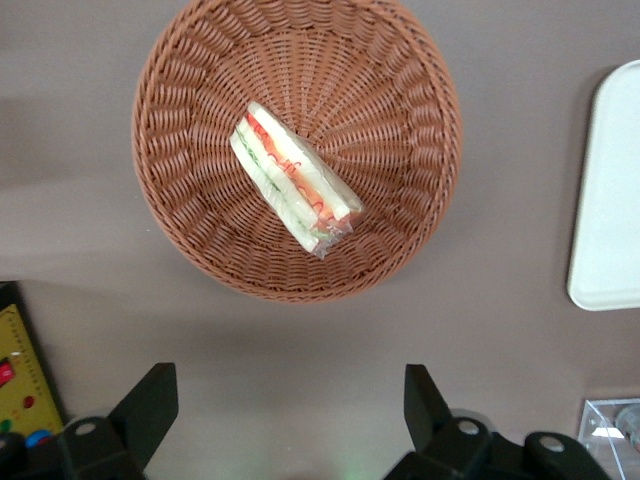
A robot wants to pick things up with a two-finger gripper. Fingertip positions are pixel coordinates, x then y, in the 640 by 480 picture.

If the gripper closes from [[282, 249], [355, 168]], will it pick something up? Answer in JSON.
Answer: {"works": true}

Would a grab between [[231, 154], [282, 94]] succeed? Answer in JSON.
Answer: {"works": false, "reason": "off_balance"}

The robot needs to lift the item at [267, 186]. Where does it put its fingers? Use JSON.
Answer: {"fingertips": [[265, 231], [341, 154]]}

